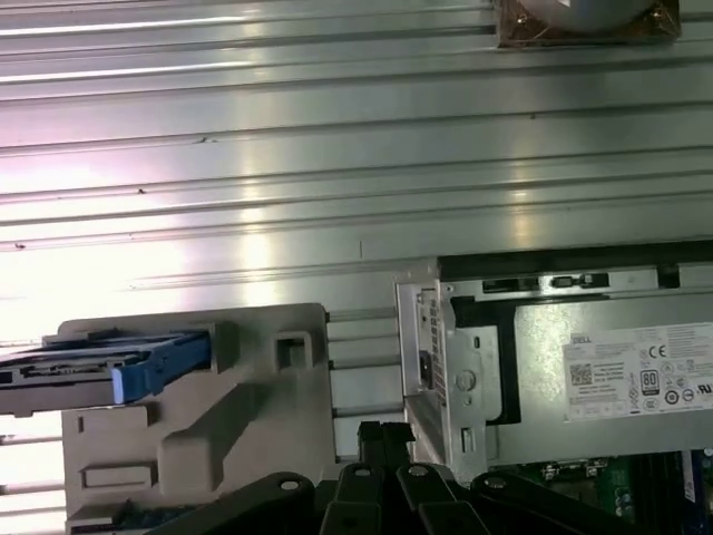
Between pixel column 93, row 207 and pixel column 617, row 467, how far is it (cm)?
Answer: 48.3
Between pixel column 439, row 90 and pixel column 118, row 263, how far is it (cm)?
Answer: 31.0
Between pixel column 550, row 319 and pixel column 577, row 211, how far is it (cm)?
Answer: 21.0
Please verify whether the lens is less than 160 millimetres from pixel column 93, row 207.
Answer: No
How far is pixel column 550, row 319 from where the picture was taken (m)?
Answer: 0.211
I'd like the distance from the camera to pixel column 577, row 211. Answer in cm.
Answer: 37.9
